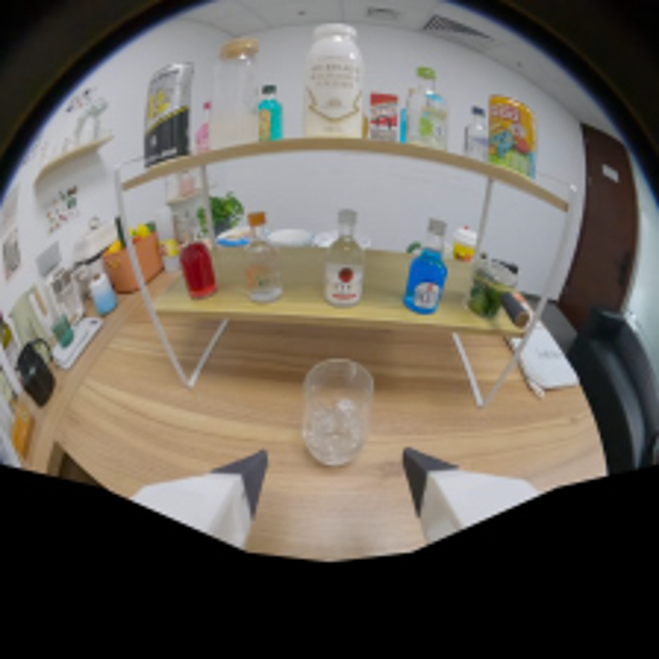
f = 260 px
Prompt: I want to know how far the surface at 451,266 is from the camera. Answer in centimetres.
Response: That's 38.0 cm.

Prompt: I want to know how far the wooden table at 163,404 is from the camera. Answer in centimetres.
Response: That's 34.1 cm.

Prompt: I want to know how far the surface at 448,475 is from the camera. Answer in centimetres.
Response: That's 8.9 cm.

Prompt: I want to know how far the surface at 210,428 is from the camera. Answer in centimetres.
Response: That's 31.9 cm.

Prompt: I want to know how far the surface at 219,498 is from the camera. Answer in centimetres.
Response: That's 7.3 cm.

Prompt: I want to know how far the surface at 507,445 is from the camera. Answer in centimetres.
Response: That's 28.8 cm.

